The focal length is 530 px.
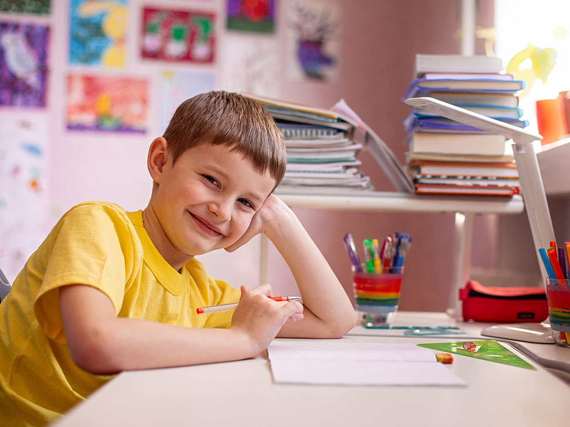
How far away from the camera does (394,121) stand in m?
2.08

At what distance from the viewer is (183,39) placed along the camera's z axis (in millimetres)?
2075

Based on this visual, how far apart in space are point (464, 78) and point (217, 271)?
1281 mm

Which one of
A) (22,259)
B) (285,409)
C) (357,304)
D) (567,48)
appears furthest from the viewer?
(22,259)

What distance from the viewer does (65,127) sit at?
2045 mm

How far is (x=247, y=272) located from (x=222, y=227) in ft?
4.22

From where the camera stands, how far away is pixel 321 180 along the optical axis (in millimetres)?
1151

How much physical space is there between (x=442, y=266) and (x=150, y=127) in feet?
4.19

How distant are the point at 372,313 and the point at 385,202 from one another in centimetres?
24

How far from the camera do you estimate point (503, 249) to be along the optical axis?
1.68 meters

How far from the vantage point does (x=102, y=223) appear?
680 mm

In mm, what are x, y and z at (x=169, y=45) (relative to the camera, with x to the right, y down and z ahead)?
(-455, -666, 2073)

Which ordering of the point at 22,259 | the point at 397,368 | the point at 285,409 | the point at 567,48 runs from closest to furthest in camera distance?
the point at 285,409
the point at 397,368
the point at 567,48
the point at 22,259

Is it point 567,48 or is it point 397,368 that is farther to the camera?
point 567,48

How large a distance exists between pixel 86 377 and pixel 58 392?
4 centimetres

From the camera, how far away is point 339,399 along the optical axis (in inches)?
19.5

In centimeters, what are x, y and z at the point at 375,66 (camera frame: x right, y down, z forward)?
(36, -59, 210)

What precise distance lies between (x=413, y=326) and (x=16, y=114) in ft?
5.68

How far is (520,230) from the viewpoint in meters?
1.60

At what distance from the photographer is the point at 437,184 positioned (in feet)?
3.73

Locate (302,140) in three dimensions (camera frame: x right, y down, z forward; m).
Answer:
(0.04, -0.16, 1.15)

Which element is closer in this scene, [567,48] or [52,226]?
[567,48]

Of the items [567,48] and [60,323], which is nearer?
[60,323]
